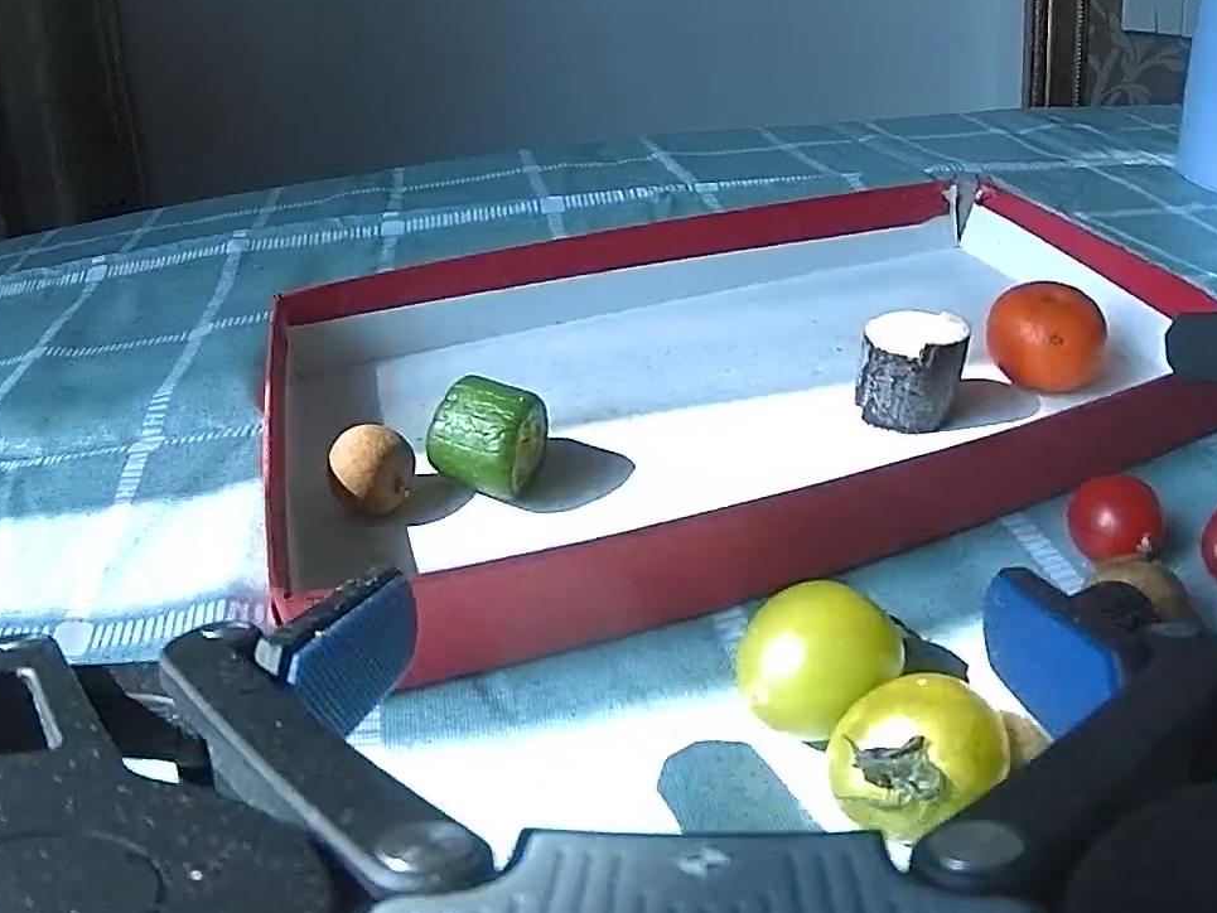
[request] I need the width of the bark-covered stub at pixel (914, 372).
1) 7.0cm
2) 14.9cm
3) 3.3cm
[reply] 3
[request] whats closer to the camera the bark-covered stub at pixel (914, 372) or the red tray at pixel (600, 594)
1) the red tray
2) the bark-covered stub
[reply] 1
[request] Estimate the distance between the camera and the small brown fruit at pixel (372, 471).
1) 25.1cm
2) 39.5cm
[reply] 1
[request] Give me the depth of the green chunk at pixel (489, 435).
1) 12.2cm
2) 25.5cm
[reply] 2
